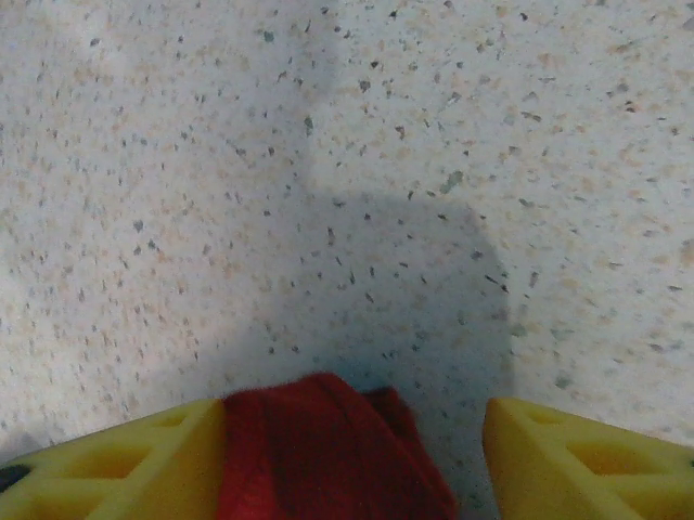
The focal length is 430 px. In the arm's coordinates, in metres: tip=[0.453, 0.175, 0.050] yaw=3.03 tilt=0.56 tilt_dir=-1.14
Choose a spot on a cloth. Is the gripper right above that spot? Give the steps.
Cloth: at (321, 450)
Where the gripper would land: (373, 400)
Gap right in the image ≈ -0.009 m
Gap up in the image ≈ -0.009 m
Image right, in the arm's axes = (cos(yaw), sin(yaw)) = (cos(3.03), sin(3.03)) = (-0.994, 0.111)
Image up, in the arm's axes = (-sin(yaw), cos(yaw)) = (-0.111, -0.994)
Move = gap right * image right + gap up * image up = -0.009 * (-0.994, 0.111) + (-0.009) * (-0.111, -0.994) = (0.010, 0.008) m
Target = tip + move = (0.453, 0.175) + (0.010, 0.008) = (0.463, 0.183) m
Distance to move = sqrt(0.010^2 + 0.008^2) = 0.013 m
Lined up (within 0.02 m)? 0.013 < 0.02, so yes
